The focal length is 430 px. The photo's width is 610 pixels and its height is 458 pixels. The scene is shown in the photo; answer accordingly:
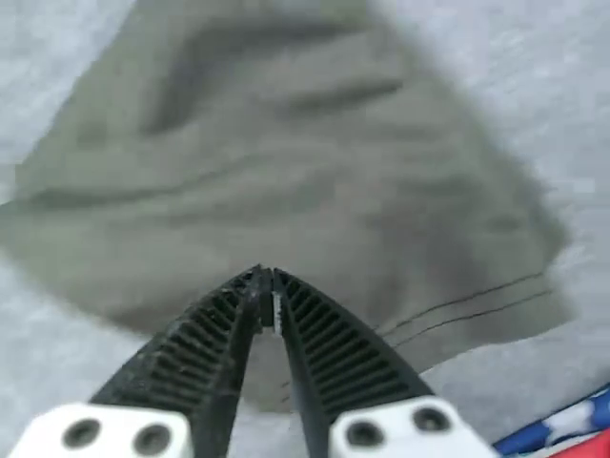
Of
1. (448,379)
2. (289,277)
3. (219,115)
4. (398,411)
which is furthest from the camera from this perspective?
(448,379)

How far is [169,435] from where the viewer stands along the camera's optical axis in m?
0.07

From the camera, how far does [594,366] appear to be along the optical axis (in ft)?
0.72

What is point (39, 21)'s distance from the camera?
0.516ft

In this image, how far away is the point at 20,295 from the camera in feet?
0.67

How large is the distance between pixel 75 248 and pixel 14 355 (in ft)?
0.25

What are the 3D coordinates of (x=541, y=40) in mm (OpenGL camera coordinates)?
(90, 68, -161)

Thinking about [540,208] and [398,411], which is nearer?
[398,411]

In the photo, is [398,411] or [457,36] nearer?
[398,411]

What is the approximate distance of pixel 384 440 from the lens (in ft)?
0.24

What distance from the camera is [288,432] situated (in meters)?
0.24

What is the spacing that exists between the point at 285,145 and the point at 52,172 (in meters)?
0.10

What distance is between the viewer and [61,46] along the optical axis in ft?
0.53

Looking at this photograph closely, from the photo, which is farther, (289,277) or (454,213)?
(454,213)

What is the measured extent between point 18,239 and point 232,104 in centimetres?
11.3

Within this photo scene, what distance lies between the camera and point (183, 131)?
17.1 cm

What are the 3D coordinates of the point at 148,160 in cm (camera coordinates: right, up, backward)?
(-6.1, 2.5, -17.5)

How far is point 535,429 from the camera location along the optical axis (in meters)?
0.23

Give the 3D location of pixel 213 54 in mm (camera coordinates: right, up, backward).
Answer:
(-32, 63, -162)

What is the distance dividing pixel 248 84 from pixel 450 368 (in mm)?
167

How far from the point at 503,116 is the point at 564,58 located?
2.9 centimetres

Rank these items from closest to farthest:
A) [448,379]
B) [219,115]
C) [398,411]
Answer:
[398,411]
[219,115]
[448,379]

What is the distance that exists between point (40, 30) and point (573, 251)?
236 mm
